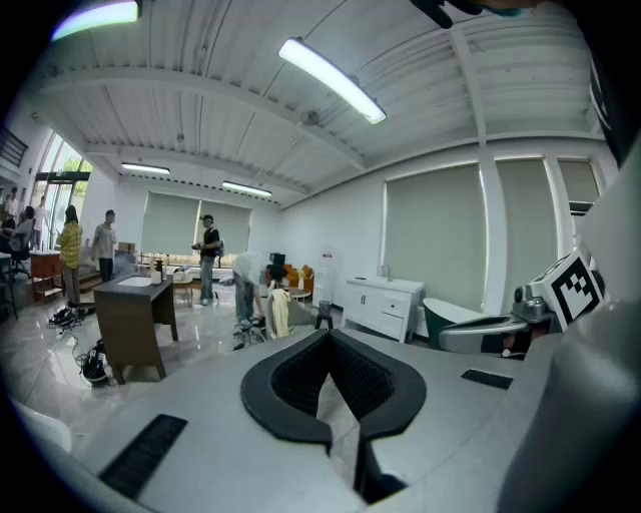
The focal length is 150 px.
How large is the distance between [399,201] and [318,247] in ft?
6.46

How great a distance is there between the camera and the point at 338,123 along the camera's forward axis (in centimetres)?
163.8

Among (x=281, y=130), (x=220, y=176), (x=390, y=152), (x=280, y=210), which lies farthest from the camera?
(x=280, y=210)

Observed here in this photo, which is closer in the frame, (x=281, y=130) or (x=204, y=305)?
(x=281, y=130)

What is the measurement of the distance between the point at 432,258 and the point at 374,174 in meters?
1.78

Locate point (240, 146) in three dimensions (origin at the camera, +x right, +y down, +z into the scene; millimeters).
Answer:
(-1439, -1907, 2097)

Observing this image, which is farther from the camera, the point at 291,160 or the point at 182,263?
the point at 182,263

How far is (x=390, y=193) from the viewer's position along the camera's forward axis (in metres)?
2.37

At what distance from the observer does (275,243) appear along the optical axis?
5.04 metres

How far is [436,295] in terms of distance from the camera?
69.60 inches

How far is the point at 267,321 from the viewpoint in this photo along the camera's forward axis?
0.83 metres

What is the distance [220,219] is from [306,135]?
3.78m

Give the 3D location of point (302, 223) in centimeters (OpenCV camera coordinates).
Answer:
(-57.5, -89.9, 409.3)

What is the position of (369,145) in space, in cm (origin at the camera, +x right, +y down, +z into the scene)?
(70.5, -173.4, 201.0)

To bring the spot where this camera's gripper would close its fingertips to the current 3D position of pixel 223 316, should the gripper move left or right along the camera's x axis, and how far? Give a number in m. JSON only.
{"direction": "left", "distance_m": 1.536}

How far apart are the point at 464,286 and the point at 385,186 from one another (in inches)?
77.77

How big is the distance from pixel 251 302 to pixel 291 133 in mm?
2557

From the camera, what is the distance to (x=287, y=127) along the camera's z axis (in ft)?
5.72

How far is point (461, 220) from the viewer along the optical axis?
1.57m

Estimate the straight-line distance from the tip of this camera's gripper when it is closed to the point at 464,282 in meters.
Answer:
2.29

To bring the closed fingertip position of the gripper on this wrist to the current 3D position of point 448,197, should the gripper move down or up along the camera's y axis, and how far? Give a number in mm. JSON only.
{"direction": "up", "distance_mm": 877}

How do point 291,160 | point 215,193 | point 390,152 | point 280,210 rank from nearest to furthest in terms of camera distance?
point 390,152, point 291,160, point 215,193, point 280,210

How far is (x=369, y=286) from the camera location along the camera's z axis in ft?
6.29

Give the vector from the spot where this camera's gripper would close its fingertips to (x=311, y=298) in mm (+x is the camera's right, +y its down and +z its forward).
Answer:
(-282, 907, 3305)

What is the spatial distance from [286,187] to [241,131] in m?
1.74

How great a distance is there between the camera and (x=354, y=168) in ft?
8.66

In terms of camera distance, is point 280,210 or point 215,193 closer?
point 215,193
